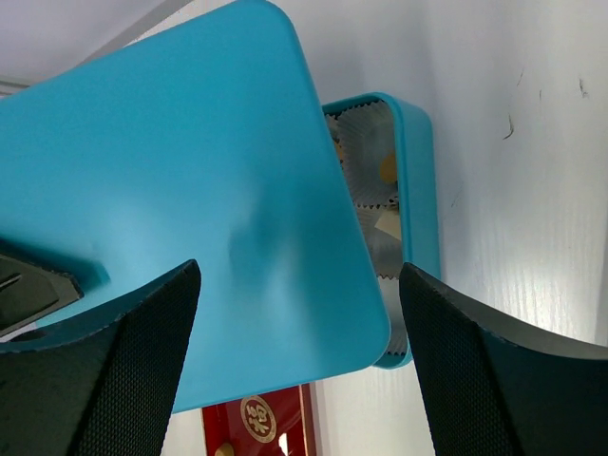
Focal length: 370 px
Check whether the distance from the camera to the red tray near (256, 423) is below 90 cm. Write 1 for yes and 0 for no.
1
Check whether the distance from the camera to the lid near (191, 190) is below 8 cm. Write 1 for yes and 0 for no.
0
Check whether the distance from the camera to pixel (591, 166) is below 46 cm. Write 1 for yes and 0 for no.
1
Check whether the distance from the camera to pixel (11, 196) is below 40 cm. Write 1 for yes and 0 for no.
1
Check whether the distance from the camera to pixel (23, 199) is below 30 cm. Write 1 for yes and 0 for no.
1
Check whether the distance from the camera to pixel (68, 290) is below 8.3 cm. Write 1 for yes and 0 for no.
0
